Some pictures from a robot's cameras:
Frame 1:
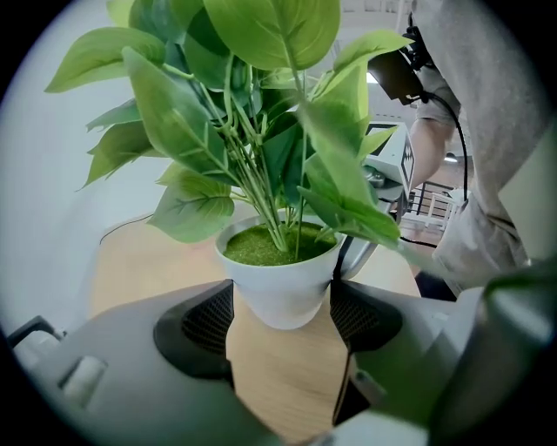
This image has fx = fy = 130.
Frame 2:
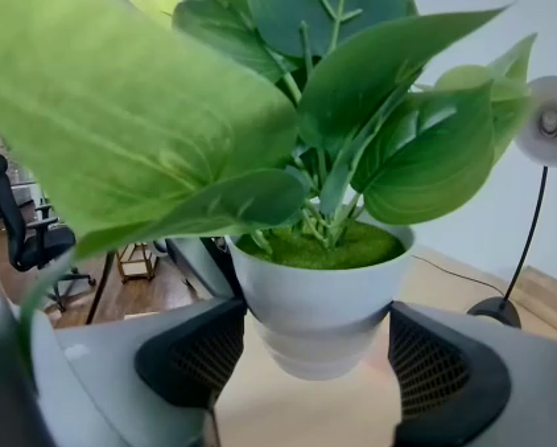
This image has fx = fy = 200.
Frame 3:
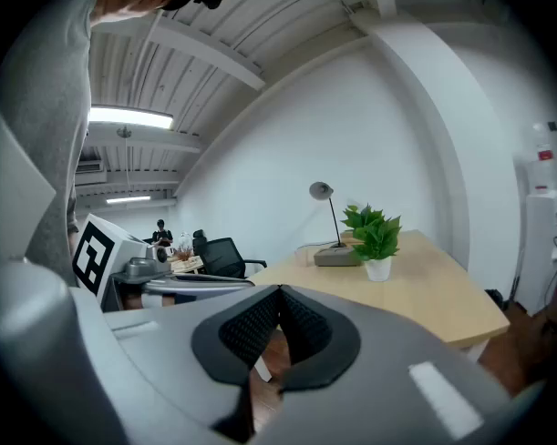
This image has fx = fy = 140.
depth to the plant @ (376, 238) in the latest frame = 40 centimeters.
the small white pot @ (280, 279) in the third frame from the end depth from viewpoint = 6 centimeters.
